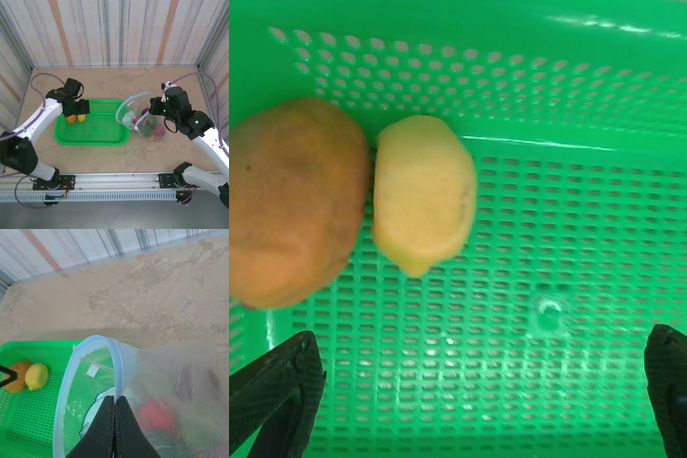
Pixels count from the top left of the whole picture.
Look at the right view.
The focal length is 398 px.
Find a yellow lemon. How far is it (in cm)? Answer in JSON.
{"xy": [424, 194], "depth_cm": 16.0}
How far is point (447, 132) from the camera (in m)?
0.170
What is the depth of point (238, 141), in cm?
14.0
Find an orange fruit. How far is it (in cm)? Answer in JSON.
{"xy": [282, 201], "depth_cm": 13.9}
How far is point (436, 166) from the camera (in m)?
0.162
